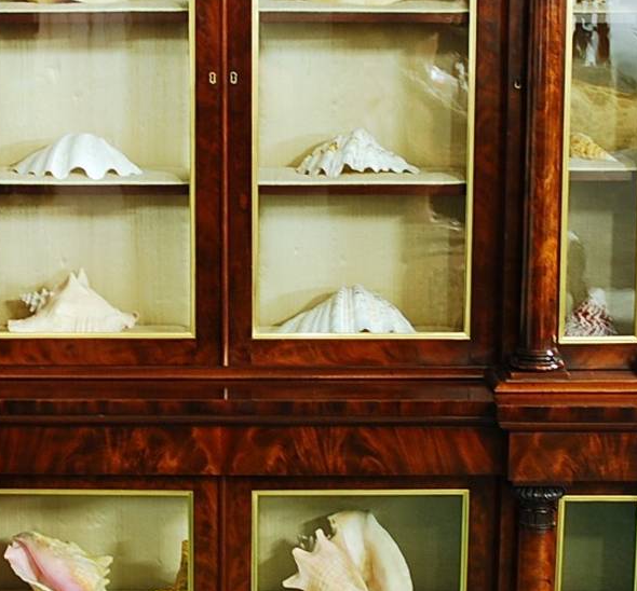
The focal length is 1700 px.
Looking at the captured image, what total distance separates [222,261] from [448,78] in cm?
55

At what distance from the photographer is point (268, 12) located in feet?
10.5

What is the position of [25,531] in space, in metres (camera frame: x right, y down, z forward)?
(-0.57, 0.46, 3.29)

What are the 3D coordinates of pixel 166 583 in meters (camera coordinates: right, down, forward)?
(-0.30, 0.58, 3.37)

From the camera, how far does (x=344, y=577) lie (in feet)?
10.9

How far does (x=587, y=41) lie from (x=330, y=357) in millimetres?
753

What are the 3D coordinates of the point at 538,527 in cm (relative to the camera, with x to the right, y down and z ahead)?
(41, 43, 320)

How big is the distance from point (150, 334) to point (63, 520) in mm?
419

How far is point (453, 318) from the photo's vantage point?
3.28 meters

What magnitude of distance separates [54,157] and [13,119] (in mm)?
109

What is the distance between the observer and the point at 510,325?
3229 mm

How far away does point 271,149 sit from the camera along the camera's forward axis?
10.8 ft

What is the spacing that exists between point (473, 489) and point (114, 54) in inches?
42.2

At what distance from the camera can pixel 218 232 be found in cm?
321

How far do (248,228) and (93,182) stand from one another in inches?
12.3

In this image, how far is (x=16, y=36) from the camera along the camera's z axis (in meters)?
3.20

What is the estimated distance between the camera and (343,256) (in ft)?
10.9

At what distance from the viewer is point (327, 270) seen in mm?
3327
